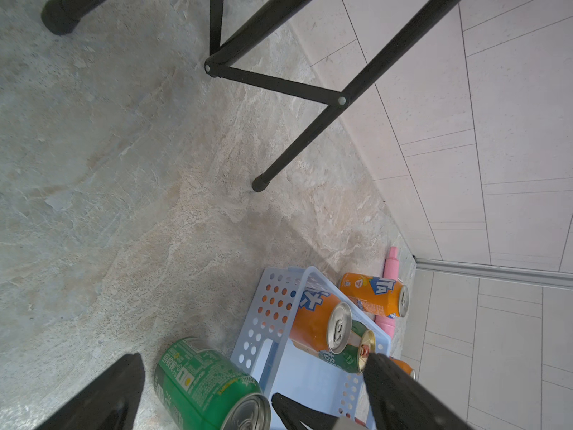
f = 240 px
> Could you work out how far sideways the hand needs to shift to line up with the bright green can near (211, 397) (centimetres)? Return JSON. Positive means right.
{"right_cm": -3.3}
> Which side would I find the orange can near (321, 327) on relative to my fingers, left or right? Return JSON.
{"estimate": "right"}
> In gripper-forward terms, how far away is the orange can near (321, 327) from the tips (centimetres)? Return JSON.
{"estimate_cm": 12.2}
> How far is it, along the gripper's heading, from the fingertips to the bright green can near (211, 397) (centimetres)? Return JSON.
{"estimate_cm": 4.6}
